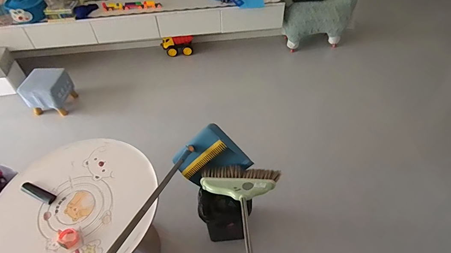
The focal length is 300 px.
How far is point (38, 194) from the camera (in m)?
1.05
